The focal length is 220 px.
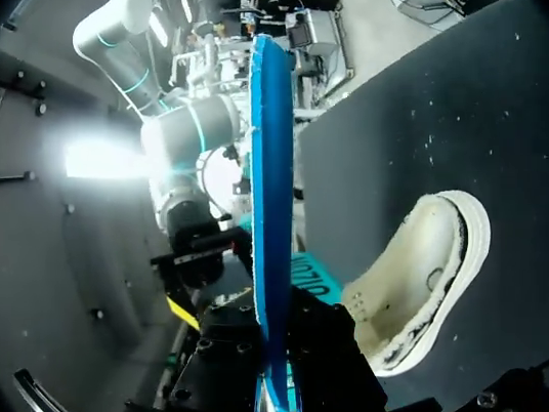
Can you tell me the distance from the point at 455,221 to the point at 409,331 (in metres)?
0.088

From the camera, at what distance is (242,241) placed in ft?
0.865

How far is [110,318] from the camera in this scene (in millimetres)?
2114

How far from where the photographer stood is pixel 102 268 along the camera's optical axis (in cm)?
224.7

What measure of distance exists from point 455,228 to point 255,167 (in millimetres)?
143

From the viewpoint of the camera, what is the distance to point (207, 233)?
266 millimetres

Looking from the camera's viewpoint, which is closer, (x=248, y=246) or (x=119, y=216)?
(x=248, y=246)

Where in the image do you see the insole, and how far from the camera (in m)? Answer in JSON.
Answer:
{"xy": [269, 195], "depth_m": 0.067}

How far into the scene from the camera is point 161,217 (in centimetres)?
30.0

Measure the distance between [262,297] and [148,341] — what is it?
439.9cm

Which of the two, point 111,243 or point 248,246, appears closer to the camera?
point 248,246

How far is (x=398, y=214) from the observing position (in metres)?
0.242

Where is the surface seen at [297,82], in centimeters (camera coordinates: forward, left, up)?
(281.1, -33.6, 181.7)

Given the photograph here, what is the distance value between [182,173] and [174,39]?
5666mm

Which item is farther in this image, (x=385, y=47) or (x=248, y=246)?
(x=385, y=47)

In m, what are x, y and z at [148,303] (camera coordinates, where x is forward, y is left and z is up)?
(3.330, 2.428, -1.860)

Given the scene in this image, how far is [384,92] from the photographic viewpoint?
227 millimetres

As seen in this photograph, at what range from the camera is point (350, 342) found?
0.066 metres
